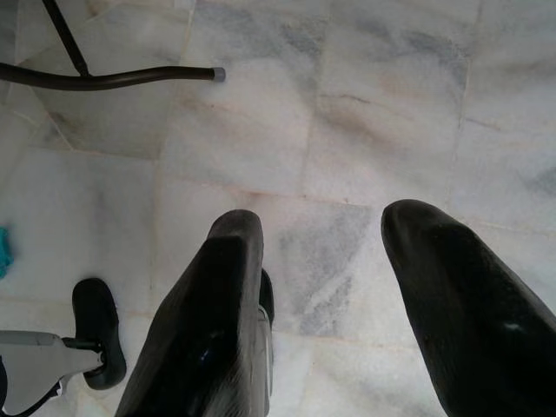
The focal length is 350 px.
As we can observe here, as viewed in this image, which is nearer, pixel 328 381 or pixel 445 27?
pixel 328 381

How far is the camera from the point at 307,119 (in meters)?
0.68

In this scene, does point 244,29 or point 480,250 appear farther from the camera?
point 244,29

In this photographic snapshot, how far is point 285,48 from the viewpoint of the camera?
69.1 cm

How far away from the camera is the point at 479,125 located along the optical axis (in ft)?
2.25

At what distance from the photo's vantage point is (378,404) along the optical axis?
0.64 m

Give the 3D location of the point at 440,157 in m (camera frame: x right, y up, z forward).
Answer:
(0.298, 0.094, 0.680)

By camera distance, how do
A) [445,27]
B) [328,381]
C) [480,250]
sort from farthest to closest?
[445,27]
[328,381]
[480,250]

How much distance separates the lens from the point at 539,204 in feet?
2.22

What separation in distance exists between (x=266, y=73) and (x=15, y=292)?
621mm

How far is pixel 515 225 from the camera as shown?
67.2 centimetres

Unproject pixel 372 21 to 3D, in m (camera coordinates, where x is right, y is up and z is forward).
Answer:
(0.173, 0.366, 0.698)

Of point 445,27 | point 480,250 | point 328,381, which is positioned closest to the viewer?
point 480,250

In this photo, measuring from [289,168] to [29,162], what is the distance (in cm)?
49.6

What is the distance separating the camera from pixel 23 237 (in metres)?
0.65

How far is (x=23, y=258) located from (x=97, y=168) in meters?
0.21

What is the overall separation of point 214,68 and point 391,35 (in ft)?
1.16

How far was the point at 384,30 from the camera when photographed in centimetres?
69.7

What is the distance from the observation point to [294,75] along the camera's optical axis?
2.252ft

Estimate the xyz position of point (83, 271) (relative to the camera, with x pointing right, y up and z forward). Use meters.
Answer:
(-0.370, -0.120, 0.648)

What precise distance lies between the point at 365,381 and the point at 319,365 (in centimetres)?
8.8

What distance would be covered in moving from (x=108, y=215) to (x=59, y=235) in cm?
9.8

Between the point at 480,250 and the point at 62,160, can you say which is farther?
the point at 62,160
